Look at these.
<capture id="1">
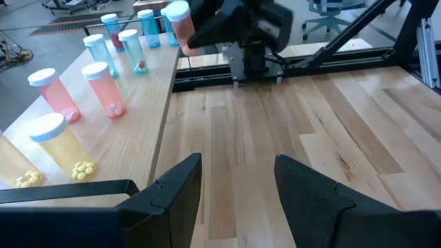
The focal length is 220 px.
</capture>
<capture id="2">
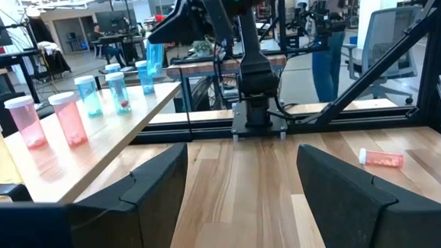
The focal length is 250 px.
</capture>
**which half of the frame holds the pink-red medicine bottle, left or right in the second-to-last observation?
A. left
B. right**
A

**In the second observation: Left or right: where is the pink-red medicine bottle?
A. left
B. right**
B

